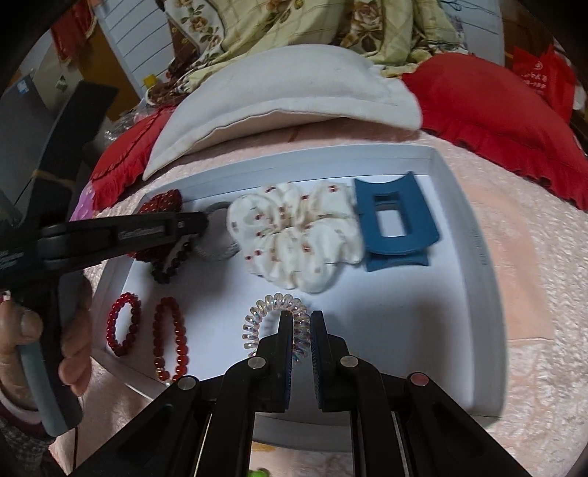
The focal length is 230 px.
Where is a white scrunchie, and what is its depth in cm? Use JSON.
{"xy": [293, 236], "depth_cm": 13.9}
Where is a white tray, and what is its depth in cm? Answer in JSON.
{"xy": [433, 320], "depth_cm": 11.7}
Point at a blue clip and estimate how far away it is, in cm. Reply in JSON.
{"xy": [384, 252], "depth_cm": 12.3}
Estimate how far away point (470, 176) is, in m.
0.16
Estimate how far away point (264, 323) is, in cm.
13.8
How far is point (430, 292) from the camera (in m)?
0.13
